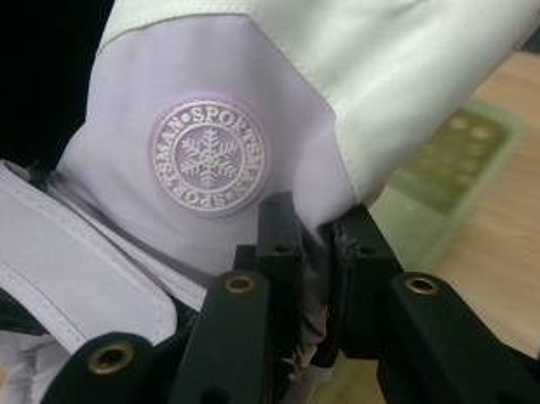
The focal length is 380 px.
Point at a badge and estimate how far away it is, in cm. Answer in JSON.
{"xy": [206, 157], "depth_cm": 9.6}
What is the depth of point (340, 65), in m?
0.090
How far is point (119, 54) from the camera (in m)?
0.092
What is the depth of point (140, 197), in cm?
10.2
